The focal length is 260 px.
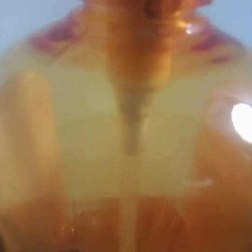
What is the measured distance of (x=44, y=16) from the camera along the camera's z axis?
1.196 ft

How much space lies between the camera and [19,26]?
1.210 feet

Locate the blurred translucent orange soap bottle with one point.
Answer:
(128,136)

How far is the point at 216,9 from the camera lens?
391mm

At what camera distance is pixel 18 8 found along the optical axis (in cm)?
35.6

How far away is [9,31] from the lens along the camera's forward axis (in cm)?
37.1
